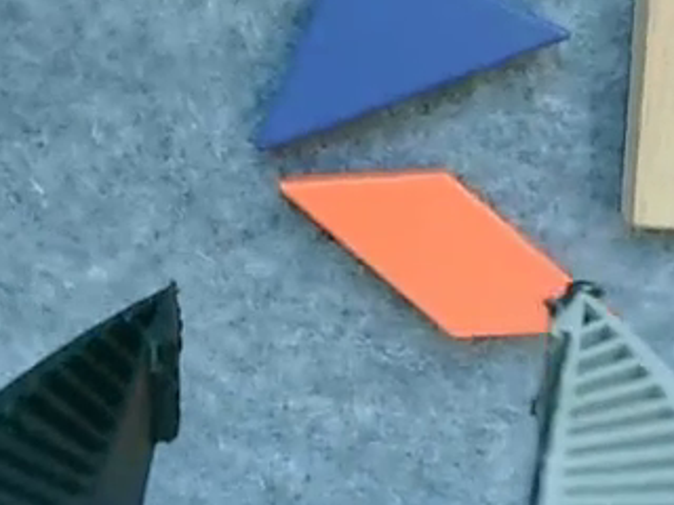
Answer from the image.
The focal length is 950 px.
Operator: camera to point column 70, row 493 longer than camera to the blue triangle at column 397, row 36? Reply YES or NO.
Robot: NO
